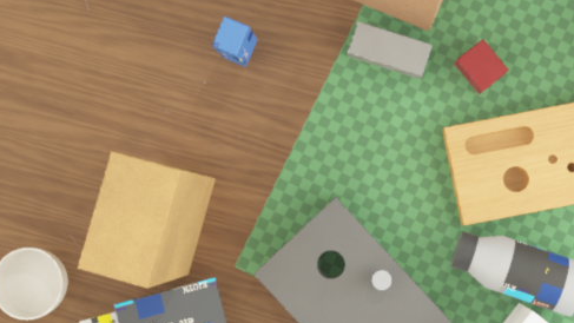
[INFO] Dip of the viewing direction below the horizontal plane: 85°
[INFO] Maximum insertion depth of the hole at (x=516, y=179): 1.8 cm
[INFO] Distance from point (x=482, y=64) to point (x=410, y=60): 5.8 cm
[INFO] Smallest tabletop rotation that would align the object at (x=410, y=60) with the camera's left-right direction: 18°
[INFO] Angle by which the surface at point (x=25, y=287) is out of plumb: 90°
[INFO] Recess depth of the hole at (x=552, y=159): 0.6 cm
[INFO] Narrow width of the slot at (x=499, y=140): 1.5 cm
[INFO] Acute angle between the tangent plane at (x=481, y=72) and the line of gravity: 90°
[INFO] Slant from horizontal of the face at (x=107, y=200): 0°
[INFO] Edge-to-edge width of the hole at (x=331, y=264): 2.3 cm
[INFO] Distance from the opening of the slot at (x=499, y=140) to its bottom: 1.2 cm
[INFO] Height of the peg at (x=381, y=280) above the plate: 1.3 cm
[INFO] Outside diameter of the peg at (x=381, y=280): 1.5 cm
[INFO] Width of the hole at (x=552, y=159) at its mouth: 0.8 cm
